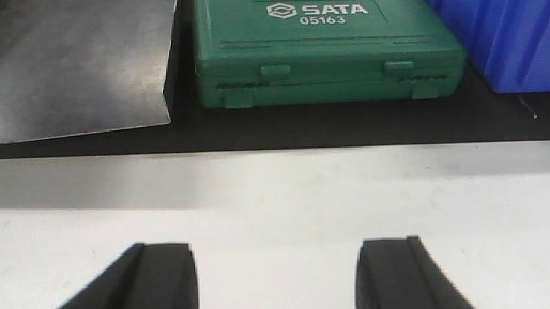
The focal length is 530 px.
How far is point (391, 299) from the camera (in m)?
0.093
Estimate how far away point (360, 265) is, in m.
0.115
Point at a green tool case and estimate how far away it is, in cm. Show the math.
Location: (357, 37)
Endpoints: (195, 42), (456, 40)
Apparent size = sqrt((456 - 195)^2 + (42 - 40)^2) = 261 px
Physical size: about 33.6 cm
Depth = focal length * physical size / apparent size = 530 * 33.6 / 261 = 68.2 cm
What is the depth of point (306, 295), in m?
0.509
